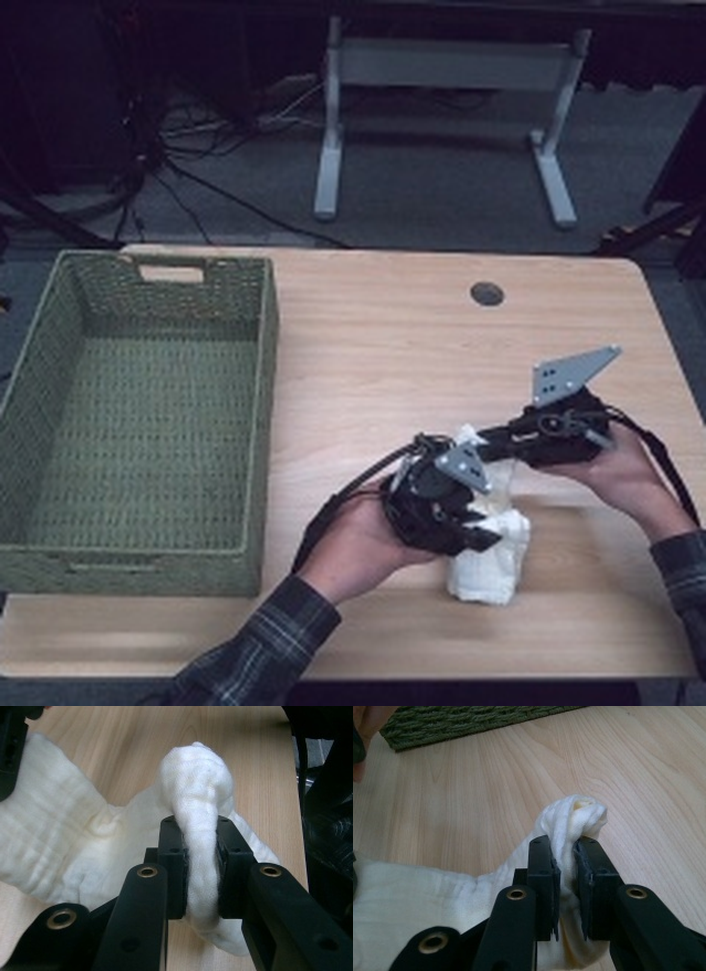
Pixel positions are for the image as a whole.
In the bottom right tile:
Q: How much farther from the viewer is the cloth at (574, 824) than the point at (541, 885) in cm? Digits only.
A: 2.1
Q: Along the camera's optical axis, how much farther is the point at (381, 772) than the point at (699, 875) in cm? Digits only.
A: 11.1
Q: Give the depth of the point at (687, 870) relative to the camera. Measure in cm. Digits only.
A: 16.5
